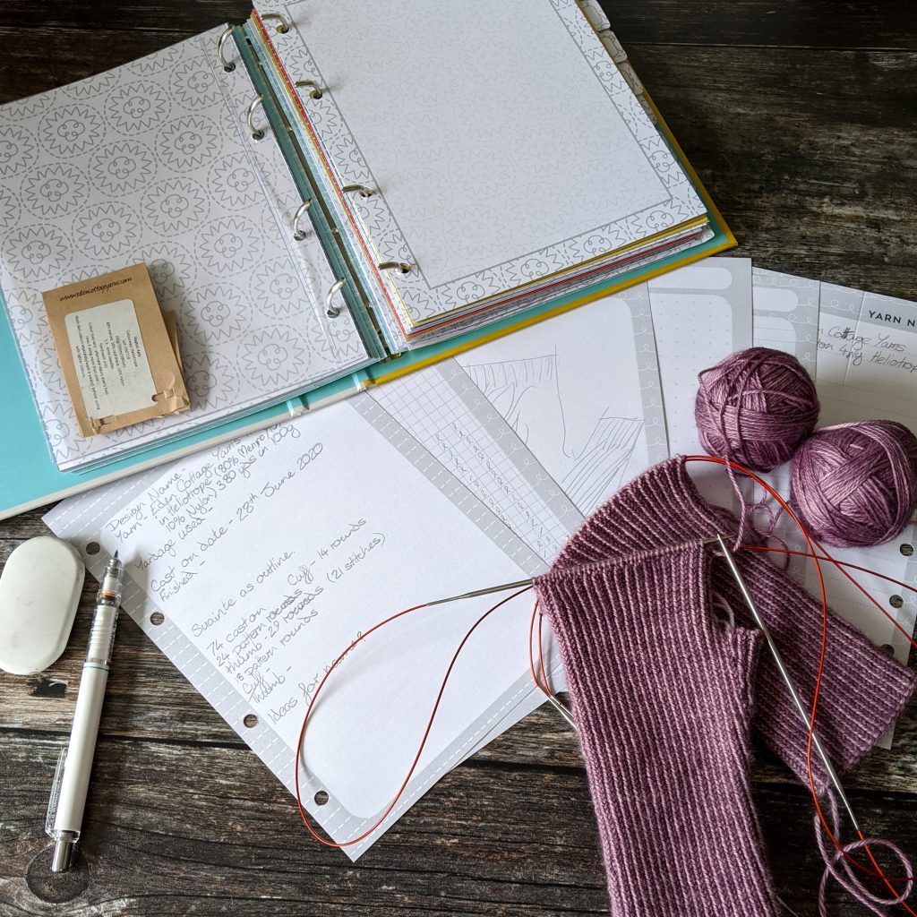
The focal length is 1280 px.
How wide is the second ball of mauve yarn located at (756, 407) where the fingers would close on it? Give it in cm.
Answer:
5.8 cm
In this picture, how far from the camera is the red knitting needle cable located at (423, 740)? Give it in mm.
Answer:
575 mm
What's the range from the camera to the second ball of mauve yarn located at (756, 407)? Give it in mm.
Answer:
585 mm
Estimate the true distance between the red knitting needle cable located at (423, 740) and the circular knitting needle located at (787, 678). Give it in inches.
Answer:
6.4 in
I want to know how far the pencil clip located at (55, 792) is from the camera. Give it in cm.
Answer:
57.0 cm
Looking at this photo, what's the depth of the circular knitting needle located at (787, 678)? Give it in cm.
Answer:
55.4 cm
